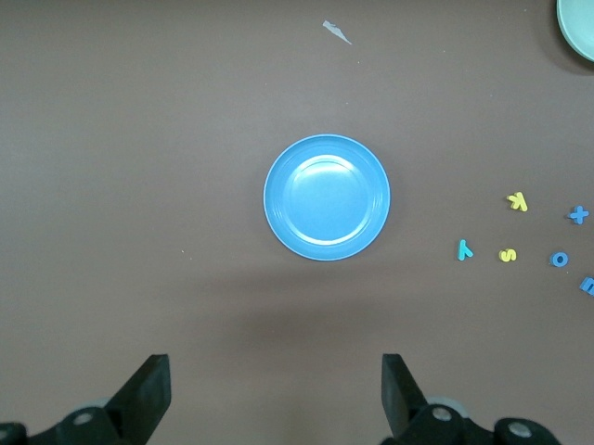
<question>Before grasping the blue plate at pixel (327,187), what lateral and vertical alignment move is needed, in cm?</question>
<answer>right 5.3 centimeters, up 8.8 centimeters</answer>
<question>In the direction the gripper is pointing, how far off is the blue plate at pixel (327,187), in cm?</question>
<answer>approximately 42.2 centimeters</answer>
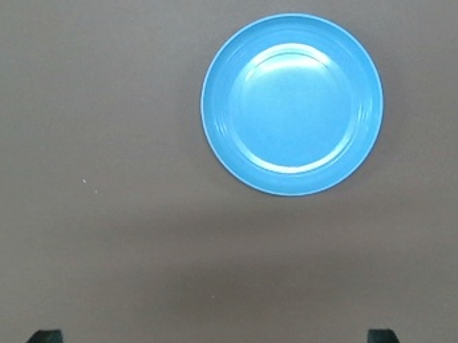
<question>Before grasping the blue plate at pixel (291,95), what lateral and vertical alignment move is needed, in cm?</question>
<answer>right 5.6 centimeters, up 8.3 centimeters</answer>
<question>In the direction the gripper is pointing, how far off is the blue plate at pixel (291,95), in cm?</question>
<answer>approximately 42.0 centimeters</answer>
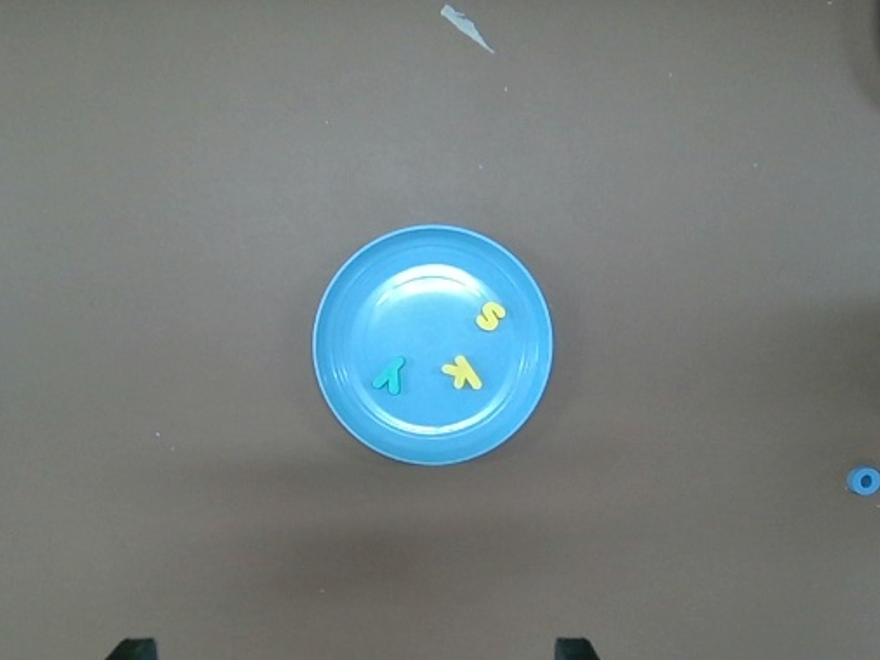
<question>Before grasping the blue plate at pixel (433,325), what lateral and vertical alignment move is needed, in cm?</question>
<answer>right 3.6 centimeters, up 8.8 centimeters</answer>
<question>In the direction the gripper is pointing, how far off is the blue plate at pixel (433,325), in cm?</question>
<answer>approximately 41.4 centimeters</answer>
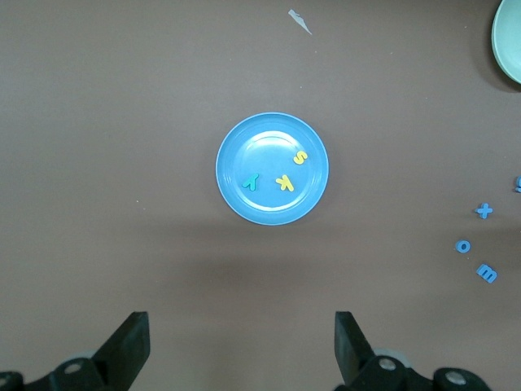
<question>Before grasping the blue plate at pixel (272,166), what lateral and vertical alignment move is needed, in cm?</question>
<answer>right 2.6 centimeters, up 8.5 centimeters</answer>
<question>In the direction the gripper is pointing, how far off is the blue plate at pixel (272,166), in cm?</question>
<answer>approximately 41.3 centimeters</answer>
